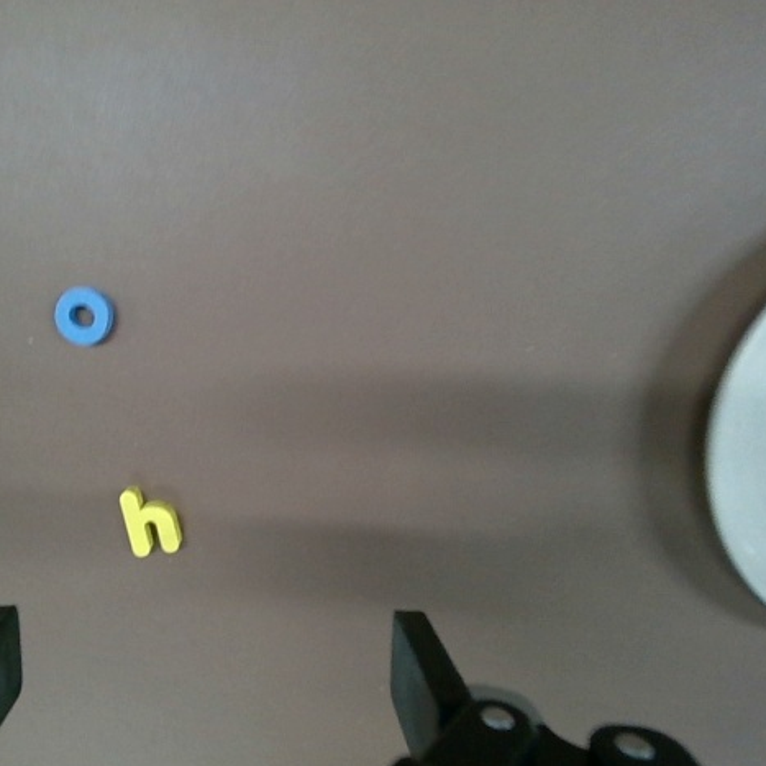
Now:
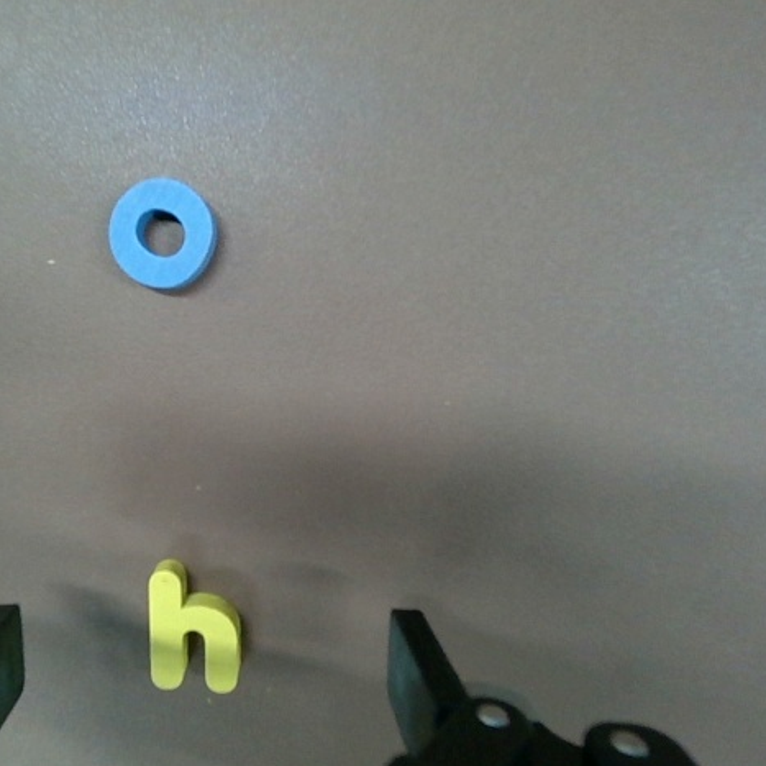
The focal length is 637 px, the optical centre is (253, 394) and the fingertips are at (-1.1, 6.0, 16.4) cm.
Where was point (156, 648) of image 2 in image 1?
[131, 535]
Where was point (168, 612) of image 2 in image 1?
[133, 514]
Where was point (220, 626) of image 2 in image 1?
[164, 516]
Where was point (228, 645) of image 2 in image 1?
[171, 525]
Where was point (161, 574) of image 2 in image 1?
[125, 494]
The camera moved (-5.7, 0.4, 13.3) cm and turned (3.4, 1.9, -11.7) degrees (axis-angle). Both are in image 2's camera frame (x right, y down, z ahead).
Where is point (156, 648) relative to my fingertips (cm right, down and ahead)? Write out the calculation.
Same point in image 1: (131, 535)
Lens distortion: small
With the camera's turn undone = (131, 535) rotated by (-3.4, -1.9, 11.7) degrees = (77, 546)
Disparity in y = 546 − 648 = -102 px
Pixels from centre = 546 − 394 = 152 px
Depth = (focal length × move down − pixels from centre × move ahead) ÷ disparity = (637 × 0.4 − 152 × 13.3) ÷ (-102) = (254.8 − 2021.6) ÷ (-102) = -1766.8 ÷ (-102) = 17.3 cm
Right of the camera = (x − centre x) × depth ÷ focal length = (156 − 253) × 17.3 ÷ 637 = -2.6 cm
Down from the camera = (y − centre y) × depth ÷ focal length = (648 − 394) × 17.3 ÷ 637 = 6.9 cm
From the fingertips = (right, down, depth) − fingertips = (-2.6, 6.9, 17.3) − (-1.1, 6.0, 16.4) = (-1.5, 0.9, 0.9) cm
Would the fingertips close on that exact spot? maybe
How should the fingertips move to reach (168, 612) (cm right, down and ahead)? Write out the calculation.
Same point in image 1: (133, 514)
Lens distortion: small
With the camera's turn undone = (133, 514) rotated by (-3.4, -1.9, 11.7) degrees = (83, 525)
Disparity in y = 525 − 612 = -87 px
Pixels from centre = 525 − 394 = 131 px
Depth = (focal length × move down − pixels from centre × move ahead) ÷ disparity = (637 × 0.4 − 131 × 13.3) ÷ (-87) = (254.8 − 1742.3) ÷ (-87) = -1487.5 ÷ (-87) = 17.1 cm
Right of the camera = (x − centre x) × depth ÷ focal length = (168 − 253) × 17.1 ÷ 637 = -2.3 cm
Down from the camera = (y − centre y) × depth ÷ focal length = (612 − 394) × 17.1 ÷ 637 = 5.9 cm
From the fingertips = (right, down, depth) − fingertips = (-2.3, 5.9, 17.1) − (-1.1, 6.0, 16.4) = (-1.2, -0.1, 0.7) cm
Would the fingertips close on that exact spot? maybe
